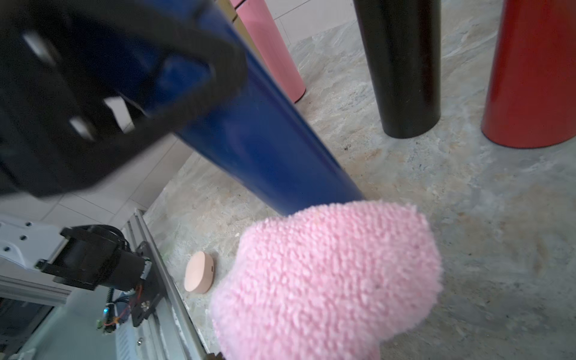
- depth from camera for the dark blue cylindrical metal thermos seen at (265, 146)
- I'd say 11.8 cm.
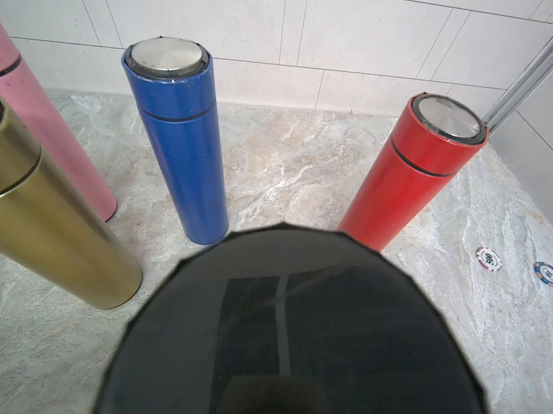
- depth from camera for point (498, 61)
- I'd say 51.2 cm.
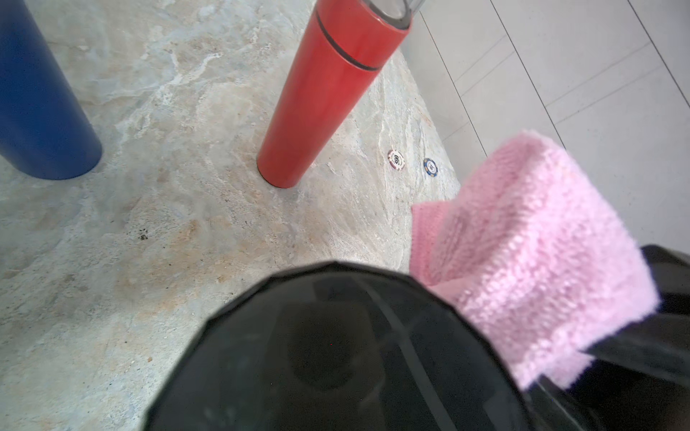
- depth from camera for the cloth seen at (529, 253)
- I'd say 7.1 cm.
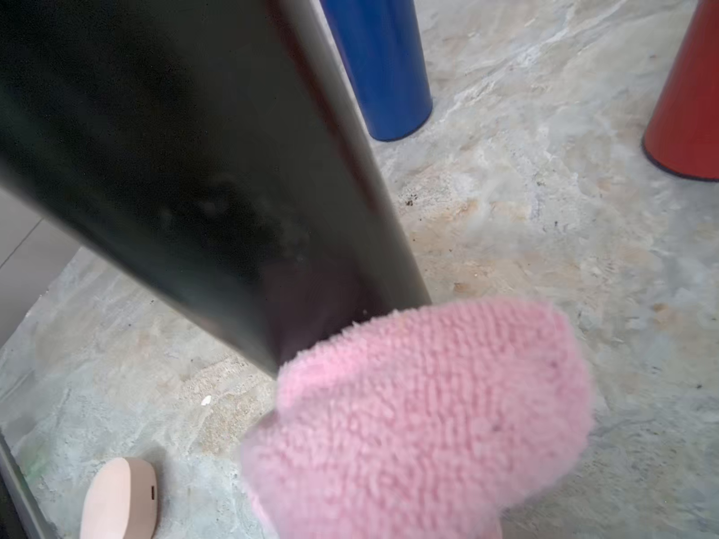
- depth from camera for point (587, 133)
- I'd say 22.3 cm.
